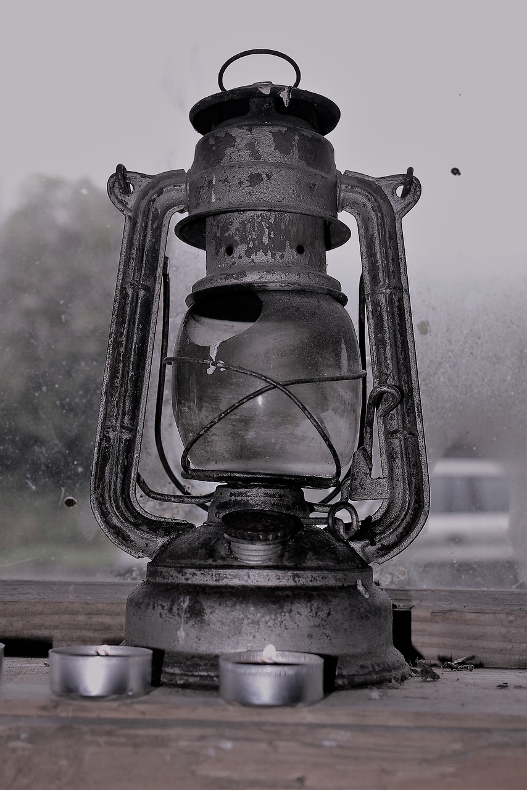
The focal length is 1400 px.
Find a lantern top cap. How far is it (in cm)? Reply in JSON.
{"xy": [265, 98], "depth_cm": 59.1}
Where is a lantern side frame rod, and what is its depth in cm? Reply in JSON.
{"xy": [389, 366], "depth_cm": 59.7}
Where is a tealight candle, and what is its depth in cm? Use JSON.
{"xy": [271, 677], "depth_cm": 48.9}
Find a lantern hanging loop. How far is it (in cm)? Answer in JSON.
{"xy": [258, 53], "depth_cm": 61.2}
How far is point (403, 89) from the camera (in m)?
0.744
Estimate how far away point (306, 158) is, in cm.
58.4
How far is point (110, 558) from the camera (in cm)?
72.3
